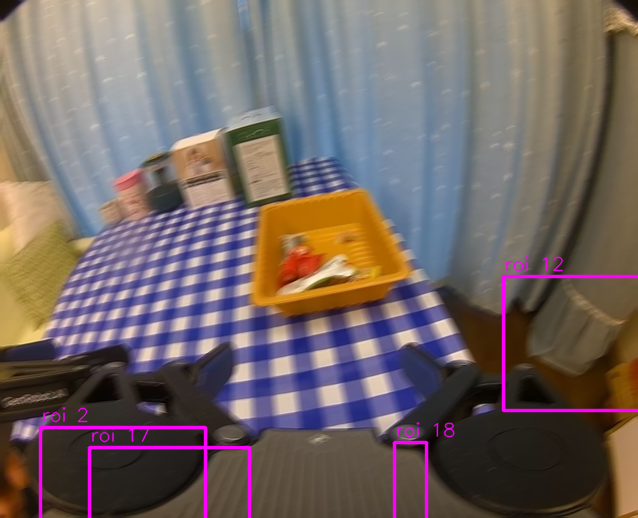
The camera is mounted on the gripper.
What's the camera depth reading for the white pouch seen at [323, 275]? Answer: 17.2 inches
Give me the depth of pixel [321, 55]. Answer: 28.7 inches
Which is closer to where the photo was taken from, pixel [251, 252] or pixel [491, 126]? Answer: Pixel [251, 252]
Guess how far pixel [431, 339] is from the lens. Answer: 14.5 inches
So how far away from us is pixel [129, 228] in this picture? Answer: 29.5 inches
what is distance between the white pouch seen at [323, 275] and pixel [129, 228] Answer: 25.9 inches
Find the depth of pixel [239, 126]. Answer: 23.4 inches
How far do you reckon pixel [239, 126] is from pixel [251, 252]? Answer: 11.5 inches
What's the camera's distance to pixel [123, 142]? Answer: 36.6 inches
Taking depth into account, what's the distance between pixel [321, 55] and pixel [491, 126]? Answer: 23.0 inches
